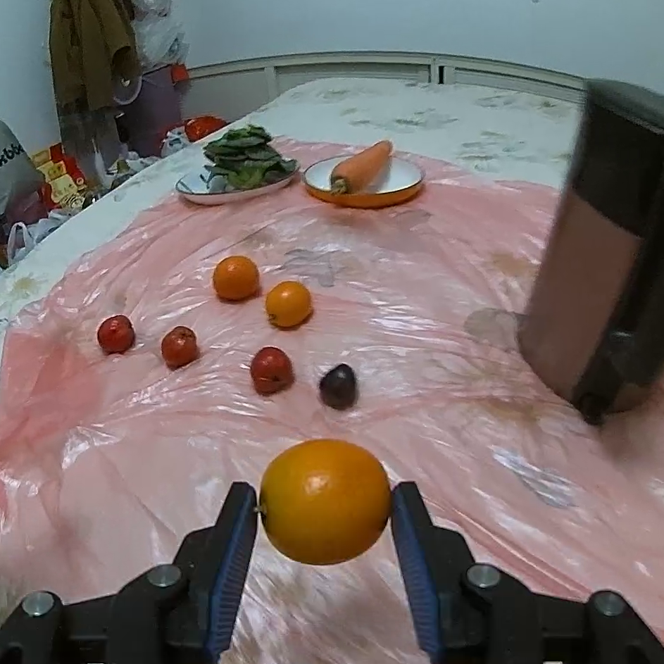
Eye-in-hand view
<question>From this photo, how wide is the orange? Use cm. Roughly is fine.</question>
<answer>4</answer>
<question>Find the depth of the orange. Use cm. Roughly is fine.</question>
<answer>11</answer>
